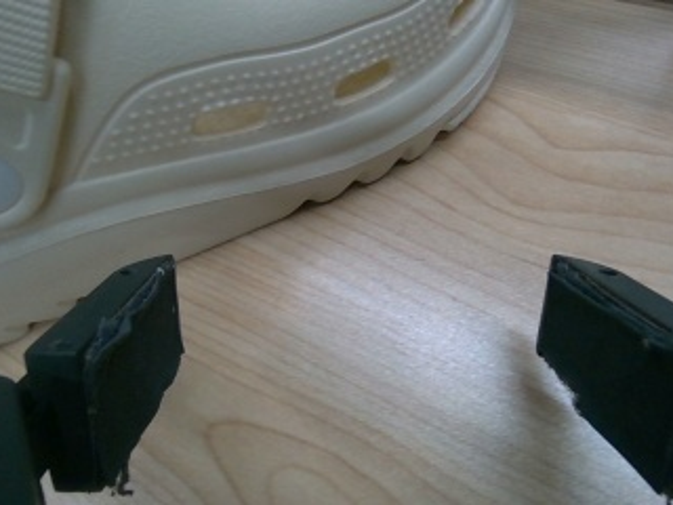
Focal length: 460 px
Depth reading at the clog at pixel column 188, row 127 in m? Number only.
Answer: 0.107
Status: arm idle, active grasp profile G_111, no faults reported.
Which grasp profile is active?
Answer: G_111
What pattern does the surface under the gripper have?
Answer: Wavy wood grain
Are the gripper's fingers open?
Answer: Yes, they're apart
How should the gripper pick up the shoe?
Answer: Grip its upper edge gently
Is the distance from the camera to the spot at pixel column 499, row 177 greater than the distance to the spot at pixel column 74, row 22? (Y/N)
Answer: Y.
What's the distance from my viewpoint to the spot at pixel column 417, row 102 in m? Number only.
Answer: 0.128
Given the spot at pixel column 436, row 299 and the spot at pixel column 604, row 379, return the one closer to the camera.
Answer: spot at pixel column 604, row 379
